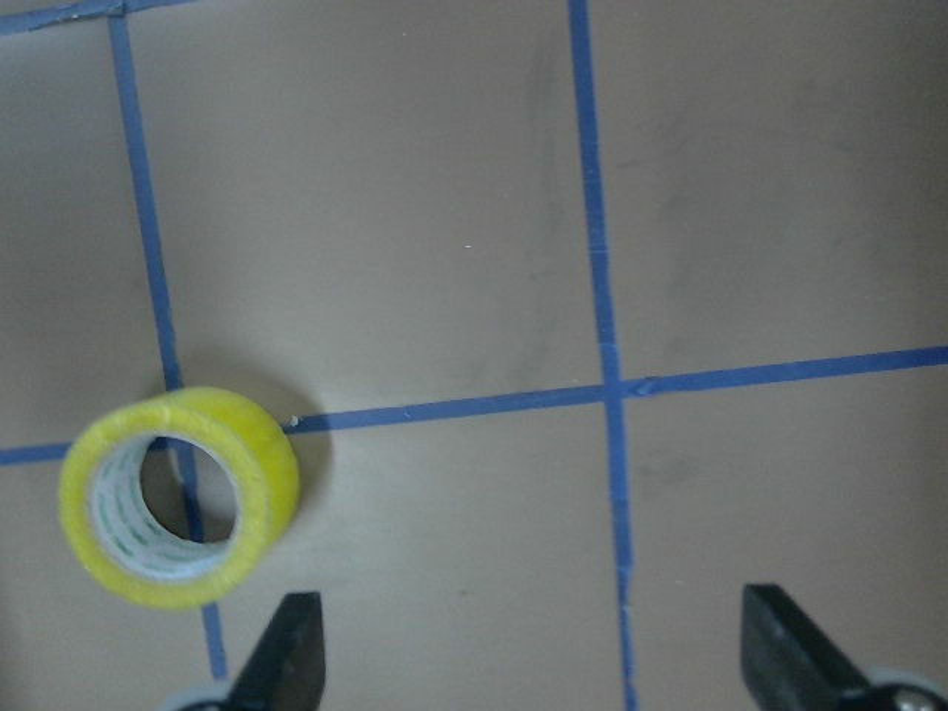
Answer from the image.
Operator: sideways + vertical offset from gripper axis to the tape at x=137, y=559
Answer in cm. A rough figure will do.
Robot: Shift 19 centimetres left and 7 centimetres down.
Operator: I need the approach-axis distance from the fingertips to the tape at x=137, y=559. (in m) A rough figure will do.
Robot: 0.20 metres.
